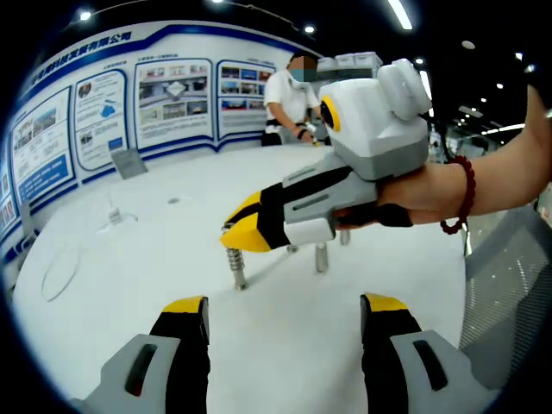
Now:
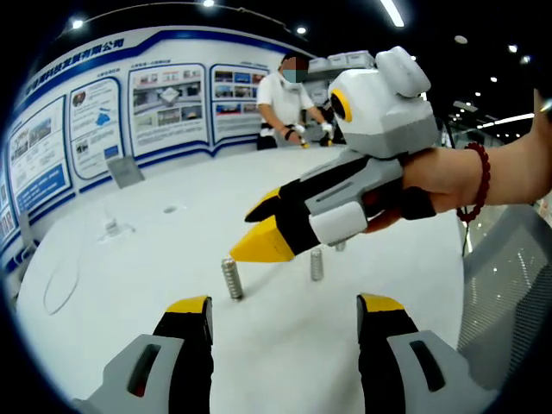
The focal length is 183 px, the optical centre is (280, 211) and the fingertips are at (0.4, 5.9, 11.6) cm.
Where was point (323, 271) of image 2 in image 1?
[327, 263]
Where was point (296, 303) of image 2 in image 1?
[299, 294]
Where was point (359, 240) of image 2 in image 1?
[363, 234]
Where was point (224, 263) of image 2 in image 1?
[230, 252]
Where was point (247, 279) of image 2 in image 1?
[250, 270]
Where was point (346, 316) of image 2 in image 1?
[348, 310]
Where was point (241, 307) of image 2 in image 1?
[243, 297]
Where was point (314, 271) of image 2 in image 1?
[319, 263]
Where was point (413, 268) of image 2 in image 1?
[416, 266]
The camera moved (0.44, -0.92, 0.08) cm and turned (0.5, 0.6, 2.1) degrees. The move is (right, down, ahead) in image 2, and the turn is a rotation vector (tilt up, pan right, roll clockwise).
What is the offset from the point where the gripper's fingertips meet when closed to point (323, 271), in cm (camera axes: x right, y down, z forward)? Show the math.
In image 1: (327, 263)
Lens distortion: small
Corrected for the turn = (327, 263) rotated by (-0.5, -0.6, -2.1) degrees = (327, 263)
Disparity in y = 263 - 271 = -8 px, too small to triangulate
Depth ≈ 22.8 cm
Right of the camera ≈ 5.6 cm
Down from the camera ≈ 7.9 cm
From the fingertips = (right, down, depth) - fingertips = (5.6, 7.9, 22.8) - (0.4, 5.9, 11.6) = (5.2, 2.0, 11.2) cm
Between the fingers? no
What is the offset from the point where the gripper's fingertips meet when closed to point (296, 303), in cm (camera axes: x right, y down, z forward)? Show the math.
In image 1: (299, 294)
Lens distortion: small
Corrected for the turn = (299, 294) rotated by (-0.5, -0.6, -2.1) degrees = (300, 295)
Disparity in y = 295 - 303 = -8 px, too small to triangulate
Depth ≈ 18.7 cm
Right of the camera ≈ 1.7 cm
Down from the camera ≈ 10.3 cm
From the fingertips = (right, down, depth) - fingertips = (1.7, 10.3, 18.7) - (0.4, 5.9, 11.6) = (1.3, 4.4, 7.1) cm
Between the fingers? no
